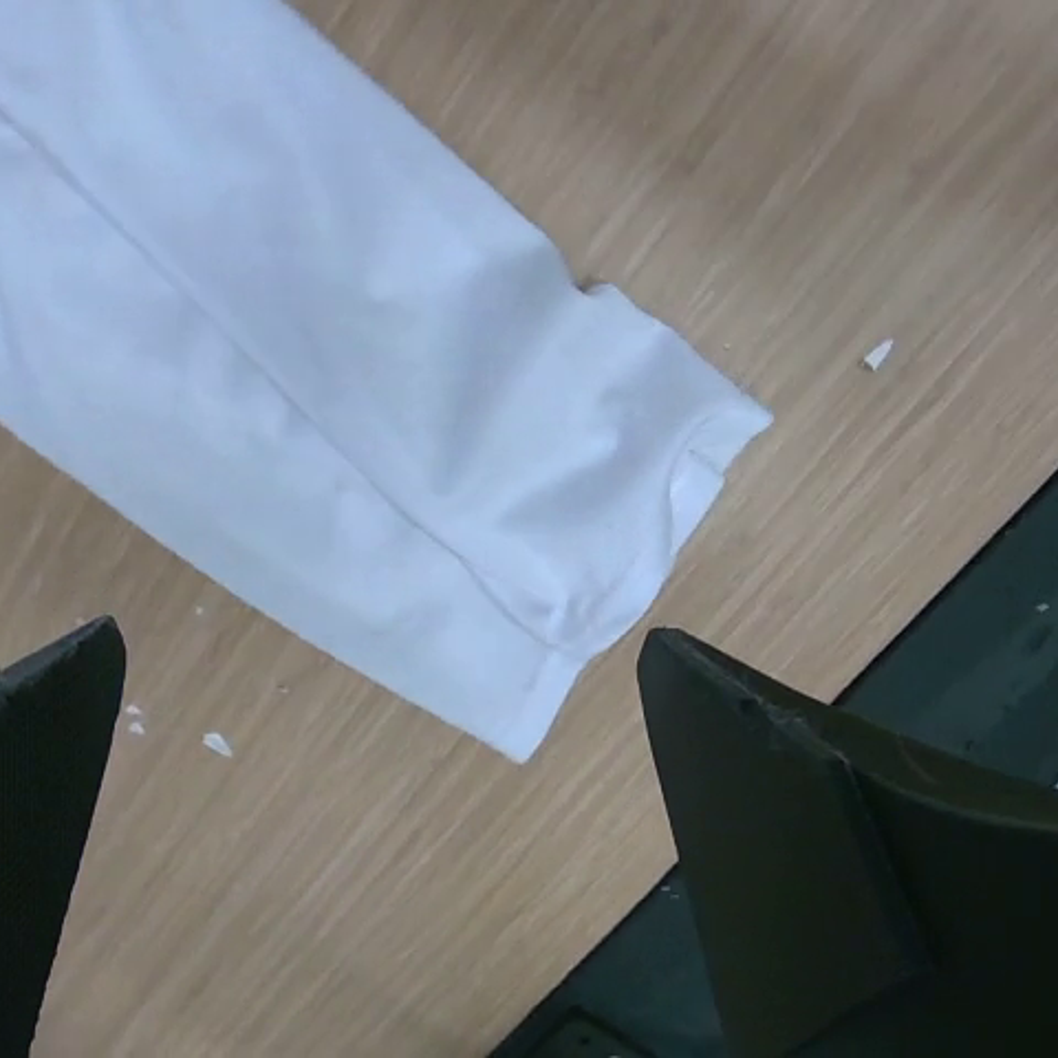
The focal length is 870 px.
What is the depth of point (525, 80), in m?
0.336
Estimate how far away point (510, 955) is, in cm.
45.4
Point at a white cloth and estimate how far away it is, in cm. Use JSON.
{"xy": [148, 221], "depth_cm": 35.9}
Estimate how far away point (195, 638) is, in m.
0.413
